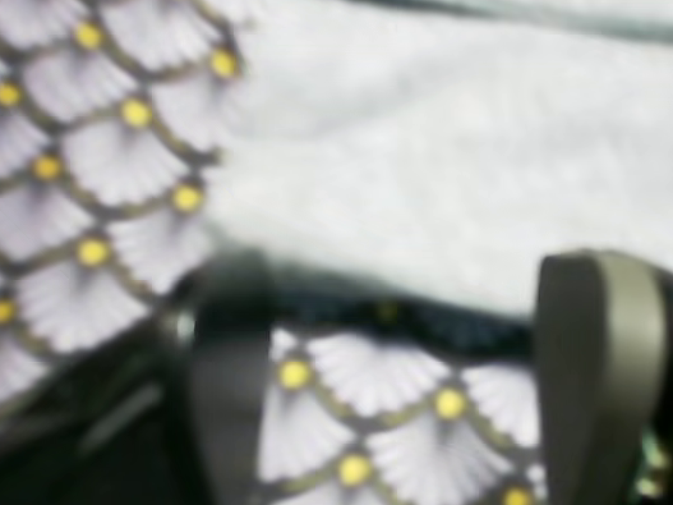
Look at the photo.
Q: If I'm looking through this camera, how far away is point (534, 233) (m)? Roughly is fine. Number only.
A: 0.17
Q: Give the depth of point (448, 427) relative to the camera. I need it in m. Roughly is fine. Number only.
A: 0.16
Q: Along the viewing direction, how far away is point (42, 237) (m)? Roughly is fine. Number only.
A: 0.19
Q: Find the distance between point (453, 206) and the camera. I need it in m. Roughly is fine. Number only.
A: 0.17
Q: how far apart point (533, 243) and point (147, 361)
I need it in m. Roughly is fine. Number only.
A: 0.11
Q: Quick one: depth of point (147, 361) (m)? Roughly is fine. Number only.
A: 0.09
